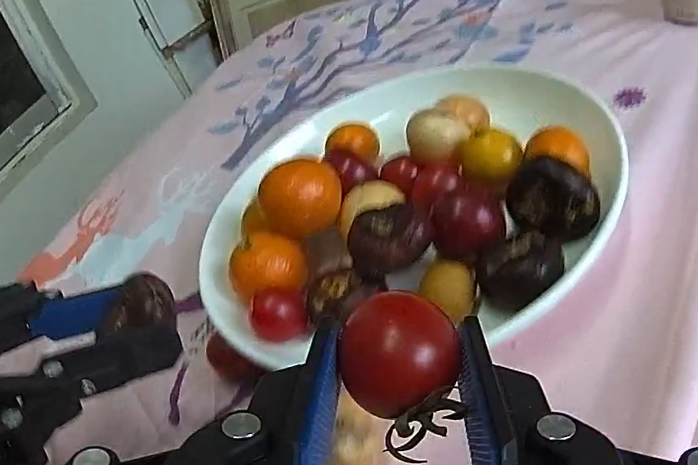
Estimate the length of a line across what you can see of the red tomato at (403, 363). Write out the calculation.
True span ≈ 2.7 cm
Opposite edges: (369, 298), (424, 402)
Apparent span = √((424 − 369)² + (402 − 298)²) = 118 px
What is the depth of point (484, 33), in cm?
49.6
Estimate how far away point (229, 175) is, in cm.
44.6
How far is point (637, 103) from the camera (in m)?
0.320
